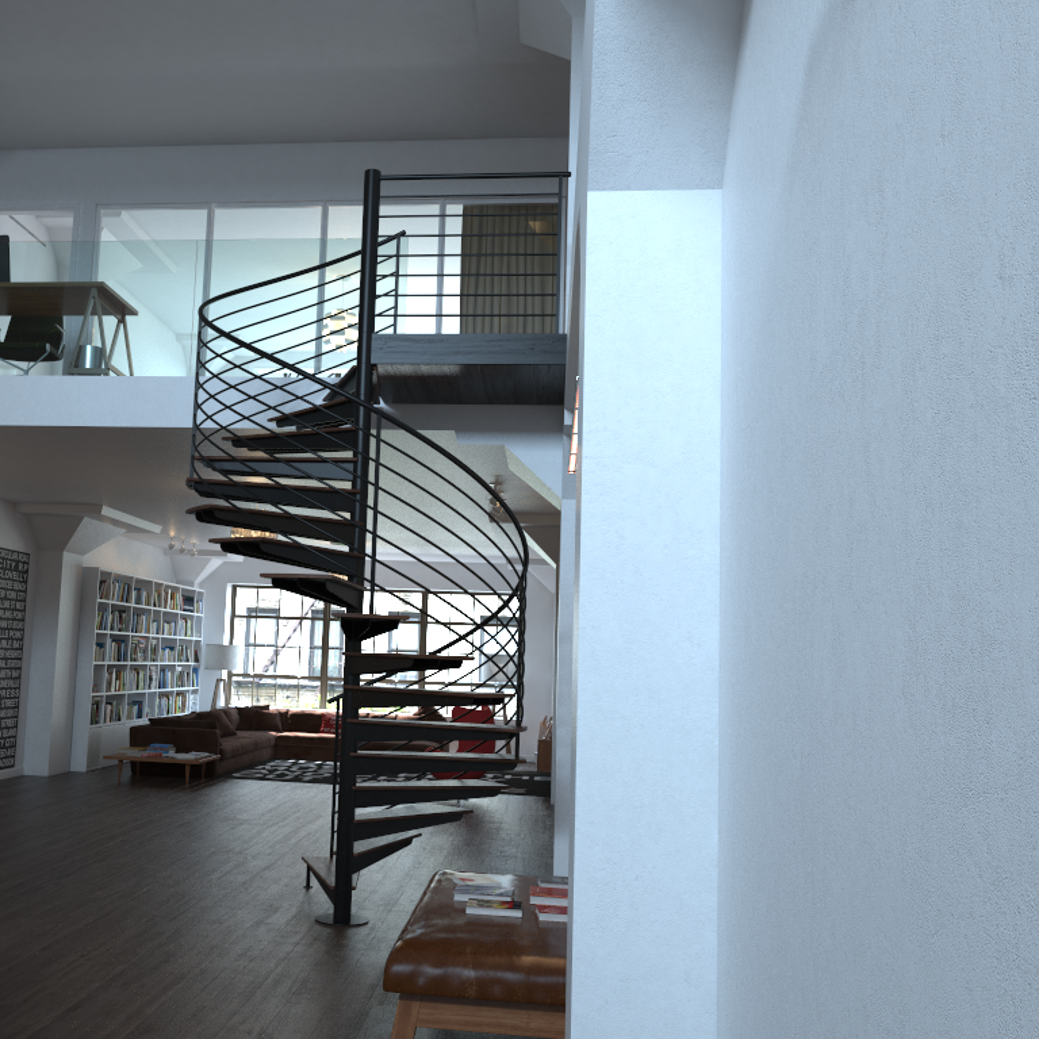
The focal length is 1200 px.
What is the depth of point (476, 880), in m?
5.462
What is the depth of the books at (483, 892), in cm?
515.6
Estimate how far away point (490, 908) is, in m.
4.871
